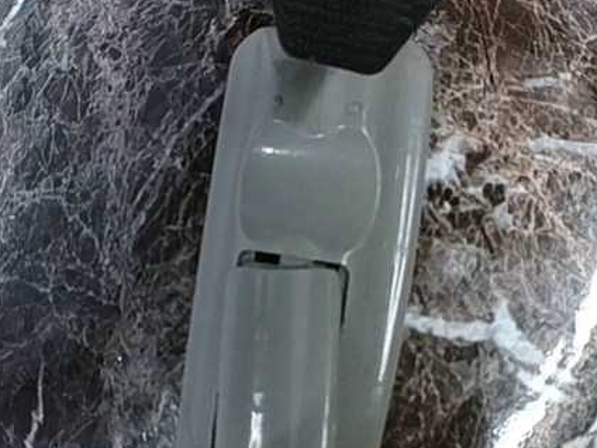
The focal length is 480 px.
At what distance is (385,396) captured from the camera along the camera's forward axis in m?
0.098

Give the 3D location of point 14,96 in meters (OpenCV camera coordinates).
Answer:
(-0.100, -0.047, 0.148)

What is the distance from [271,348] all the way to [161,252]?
0.180 ft

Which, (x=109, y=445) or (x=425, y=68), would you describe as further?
(x=109, y=445)

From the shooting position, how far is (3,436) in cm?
13.9

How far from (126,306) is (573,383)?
4.87 inches

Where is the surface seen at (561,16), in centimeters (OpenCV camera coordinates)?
(7.3, -5.7, 11.2)

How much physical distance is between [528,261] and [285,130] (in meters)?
0.067

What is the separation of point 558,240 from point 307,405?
7.3 centimetres

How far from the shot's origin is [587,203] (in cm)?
10.7

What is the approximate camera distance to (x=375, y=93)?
0.099m

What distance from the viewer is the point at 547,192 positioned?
11.0 centimetres

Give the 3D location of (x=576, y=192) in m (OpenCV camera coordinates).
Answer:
(0.070, -0.008, 0.108)

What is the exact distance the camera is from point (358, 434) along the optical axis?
0.096 meters

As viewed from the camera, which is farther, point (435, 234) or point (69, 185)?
point (69, 185)

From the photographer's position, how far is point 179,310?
12.8cm

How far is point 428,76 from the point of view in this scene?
4.08 inches

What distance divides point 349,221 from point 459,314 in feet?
0.131

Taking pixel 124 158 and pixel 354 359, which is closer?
pixel 354 359

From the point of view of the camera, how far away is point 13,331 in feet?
0.459

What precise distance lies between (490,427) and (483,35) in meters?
0.101
